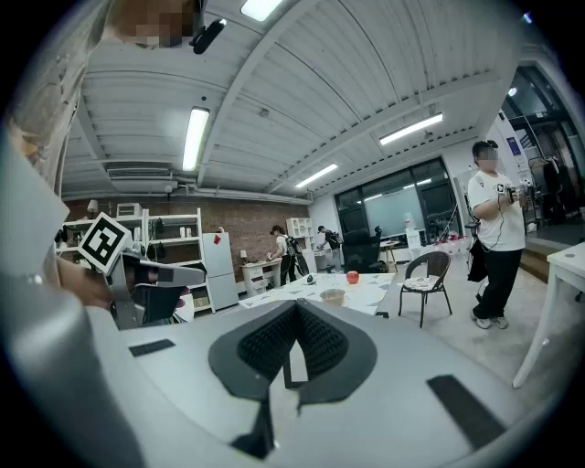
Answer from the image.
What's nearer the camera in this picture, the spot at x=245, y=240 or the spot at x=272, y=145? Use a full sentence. From the camera's viewpoint, the closer of the spot at x=245, y=240 and the spot at x=272, y=145 is the spot at x=272, y=145.
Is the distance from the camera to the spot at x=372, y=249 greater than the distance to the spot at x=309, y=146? Nope.
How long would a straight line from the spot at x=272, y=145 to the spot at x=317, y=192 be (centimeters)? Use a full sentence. The actual distance between the spot at x=272, y=145 and the spot at x=317, y=192 is close to 293 cm.
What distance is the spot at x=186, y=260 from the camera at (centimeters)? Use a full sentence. Along the camera's viewing axis, the spot at x=186, y=260 is 249 cm out.
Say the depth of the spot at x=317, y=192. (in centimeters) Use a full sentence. By my estimate, the spot at x=317, y=192 is 503 cm from the camera.
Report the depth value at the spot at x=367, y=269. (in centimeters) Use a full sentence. The spot at x=367, y=269 is at a depth of 152 cm.
